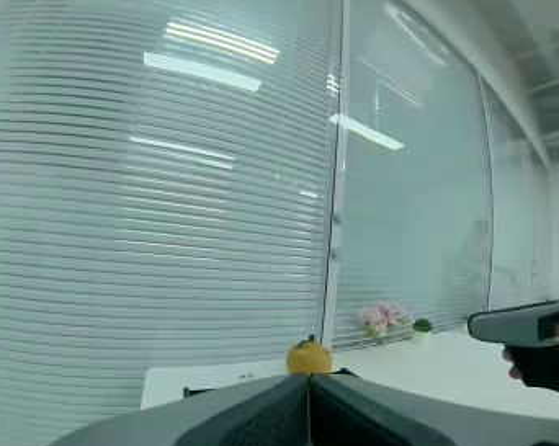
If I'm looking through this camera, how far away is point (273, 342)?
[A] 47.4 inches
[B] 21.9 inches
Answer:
B
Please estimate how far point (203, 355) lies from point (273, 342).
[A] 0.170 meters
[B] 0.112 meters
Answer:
A
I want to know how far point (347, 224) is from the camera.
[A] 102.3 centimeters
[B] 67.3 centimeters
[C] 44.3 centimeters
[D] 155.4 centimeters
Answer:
B
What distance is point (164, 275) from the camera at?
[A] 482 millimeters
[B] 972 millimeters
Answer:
A
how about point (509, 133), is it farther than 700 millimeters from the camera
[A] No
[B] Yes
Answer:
B
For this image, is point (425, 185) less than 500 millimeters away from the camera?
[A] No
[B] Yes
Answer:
A
